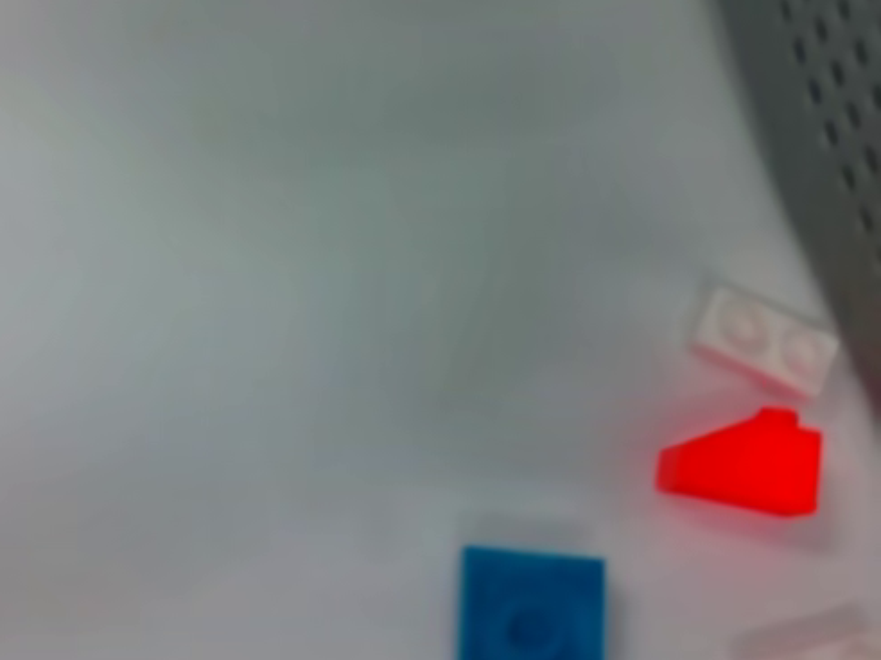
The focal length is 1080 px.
The red block at (743,465) measures 2.0 centimetres across.
The camera sees the blue block at (532,610) at a depth of 25.6 centimetres.
The red block at (743,465) appears at a camera distance of 25.9 centimetres.
